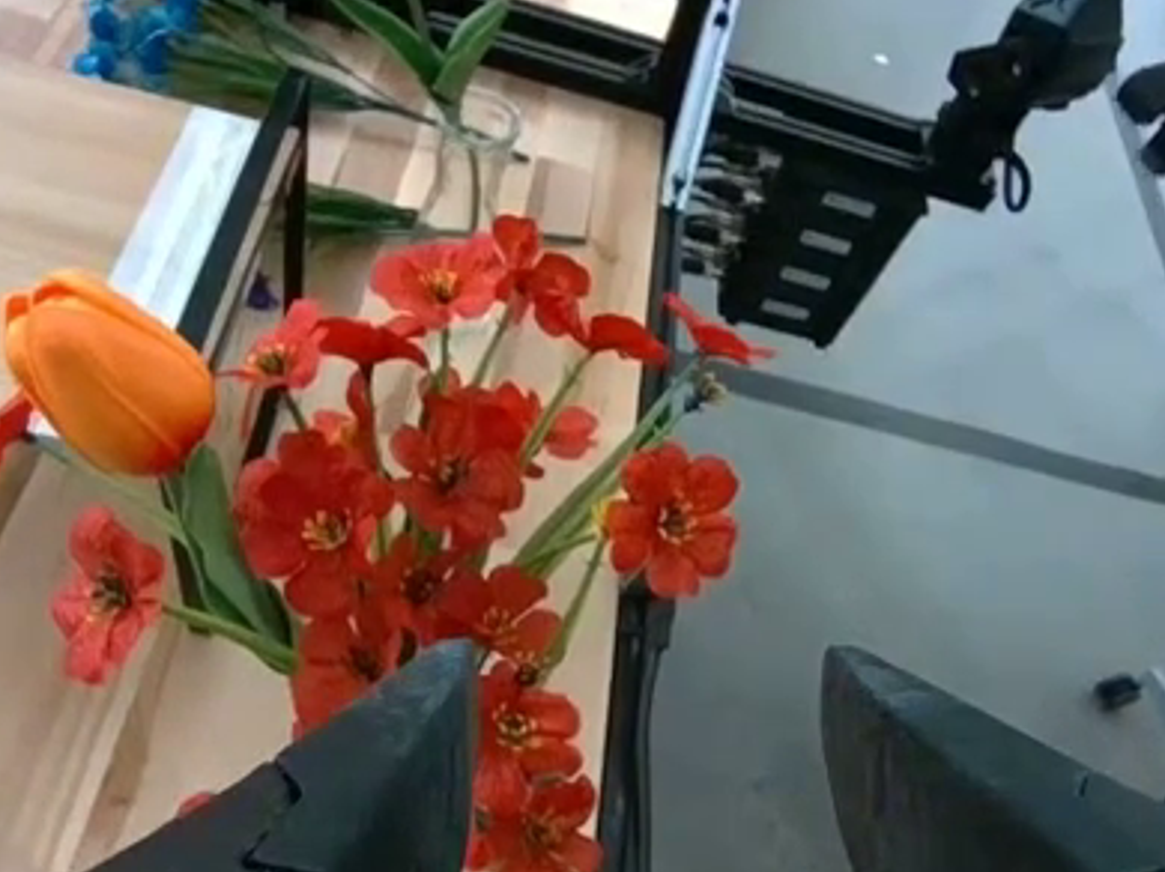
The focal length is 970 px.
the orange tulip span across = 1.1 inches
